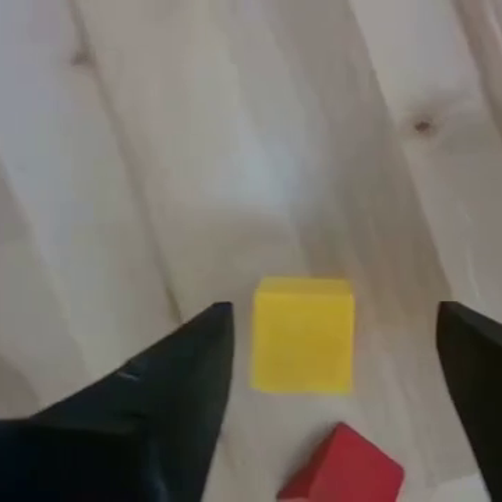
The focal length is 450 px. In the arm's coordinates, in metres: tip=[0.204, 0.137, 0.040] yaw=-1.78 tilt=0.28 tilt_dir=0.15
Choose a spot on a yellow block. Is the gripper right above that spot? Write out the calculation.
Yellow block: pixel (304, 335)
Spot straight below the gripper: (347, 306)
Gap right in the picture ≈ -0.012 m
Gap up in the picture ≈ -0.009 m
Picture right, in the arm's axes = (cos(yaw), sin(yaw)) = (cos(-1.78), sin(-1.78)) = (-0.208, -0.978)
Picture up, in the arm's axes = (-sin(yaw), cos(yaw)) = (0.978, -0.208)
Move = gap right × picture right + gap up × picture up = -0.012 × (-0.208, -0.978) + (-0.009) × (0.978, -0.208) = (-0.006, 0.014) m
New position = tip + move = (0.204, 0.137) + (-0.006, 0.014) = (0.198, 0.151) m
Distance to move = √((-0.006)² + 0.014²) = 0.015 m
Lined up (within 0.02 m)? 0.015 < 0.02, so yes
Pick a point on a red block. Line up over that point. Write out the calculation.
Red block: pixel (342, 469)
Spot straight below the gripper: (347, 306)
Gap right in the picture ≈ -0.002 m
Gap up in the picture ≈ -0.060 m
Picture right, in the arm's axes = (cos(yaw), sin(yaw)) = (cos(-1.78), sin(-1.78)) = (-0.208, -0.978)
Picture up, in the arm's axes = (-sin(yaw), cos(yaw)) = (0.978, -0.208)
Move = gap right × picture right + gap up × picture up = -0.002 × (-0.208, -0.978) + (-0.060) × (0.978, -0.208) = (-0.058, 0.014) m
New position = tip + move = (0.204, 0.137) + (-0.058, 0.014) = (0.146, 0.151) m
Distance to move = √((-0.058)² + 0.014²) = 0.060 m
Already lined up (within 0.02 m)? 0.060 ≥ 0.02, so no
